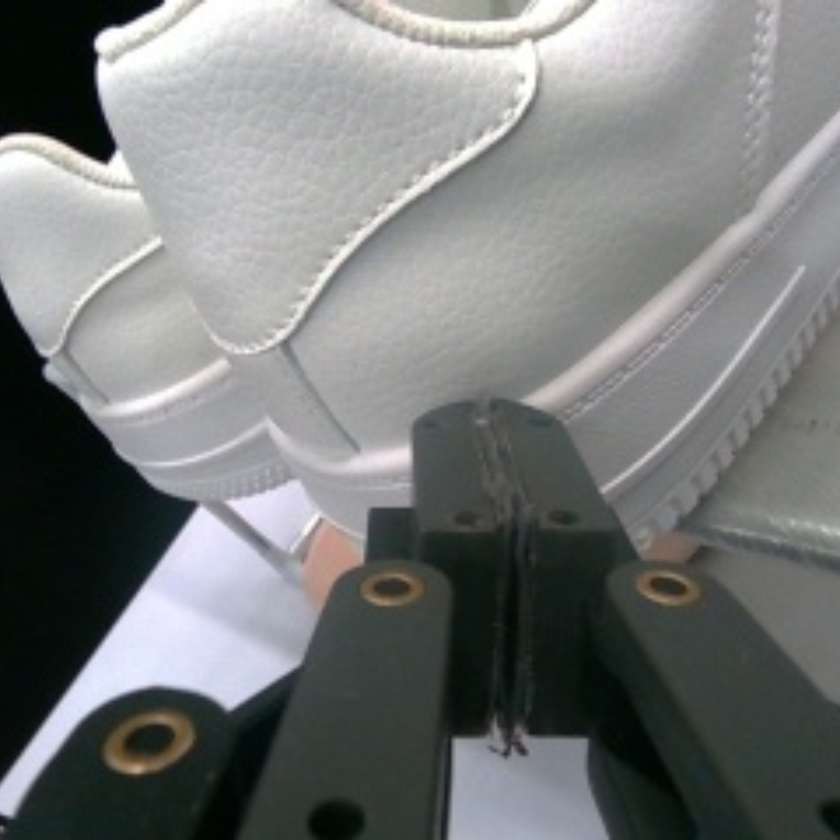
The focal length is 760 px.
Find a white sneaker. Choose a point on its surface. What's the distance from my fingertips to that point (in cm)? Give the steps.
Where the fingertips would meet: pixel (475, 463), depth ≈ 11.2 cm
White sneaker: pixel (57, 215), depth ≈ 15.7 cm
Forward = object depth - fingertip depth = 15.7 - 11.2 = 4.5 cm
Right of the fingertips ≈ -8.3 cm
Down from the fingertips ≈ -4.9 cm
Straight-line distance = sqrt(forward^2 + right^2 + down^2) = sqrt(4.5^2 + (-8.3)^2 + (-4.9)^2) = 10.6 cm
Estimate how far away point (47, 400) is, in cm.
118.5
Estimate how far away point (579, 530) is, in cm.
7.8
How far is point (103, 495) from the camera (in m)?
1.263
